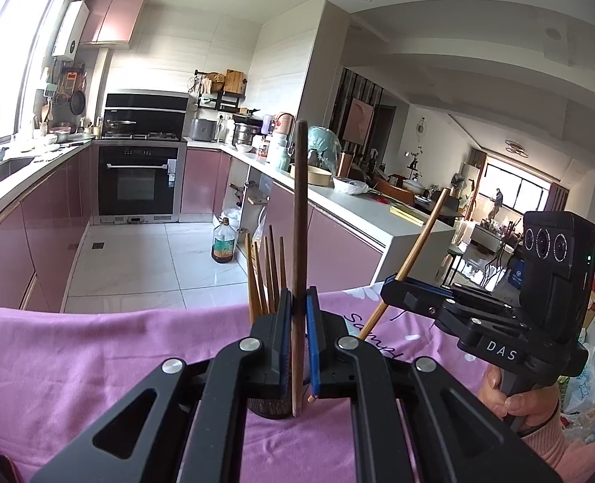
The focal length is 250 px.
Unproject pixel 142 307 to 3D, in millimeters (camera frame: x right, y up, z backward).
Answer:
(-887, -386, -1213)

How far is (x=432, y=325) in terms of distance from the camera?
49.0 centimetres

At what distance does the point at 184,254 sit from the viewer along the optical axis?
1822 millimetres

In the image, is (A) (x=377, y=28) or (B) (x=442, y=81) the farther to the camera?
(B) (x=442, y=81)

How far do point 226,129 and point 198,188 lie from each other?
647 millimetres

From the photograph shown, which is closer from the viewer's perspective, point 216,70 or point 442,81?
point 216,70

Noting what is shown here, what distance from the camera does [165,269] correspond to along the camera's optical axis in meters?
1.586

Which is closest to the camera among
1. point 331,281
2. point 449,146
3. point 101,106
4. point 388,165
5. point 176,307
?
point 331,281

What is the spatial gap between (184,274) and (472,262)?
412.7 cm

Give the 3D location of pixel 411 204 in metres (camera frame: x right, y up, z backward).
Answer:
(0.874, 0.277, -1.774)

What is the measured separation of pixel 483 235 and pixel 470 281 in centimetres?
108.6

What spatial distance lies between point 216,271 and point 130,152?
126.1cm

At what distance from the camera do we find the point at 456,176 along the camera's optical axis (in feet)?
17.093

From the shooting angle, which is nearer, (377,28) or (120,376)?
(120,376)

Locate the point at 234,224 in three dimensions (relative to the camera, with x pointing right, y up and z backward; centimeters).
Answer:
(-48.5, 12.6, -189.6)

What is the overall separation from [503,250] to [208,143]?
15.788 ft

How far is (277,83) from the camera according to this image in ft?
6.151

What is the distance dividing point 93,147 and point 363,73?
3.614m

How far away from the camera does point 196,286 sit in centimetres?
153.0

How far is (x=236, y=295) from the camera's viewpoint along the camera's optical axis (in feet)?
5.123

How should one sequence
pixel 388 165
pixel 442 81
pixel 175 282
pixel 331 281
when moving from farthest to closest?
pixel 388 165 > pixel 442 81 > pixel 175 282 > pixel 331 281

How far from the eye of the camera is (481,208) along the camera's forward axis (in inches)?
193.25

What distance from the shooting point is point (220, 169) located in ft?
7.180
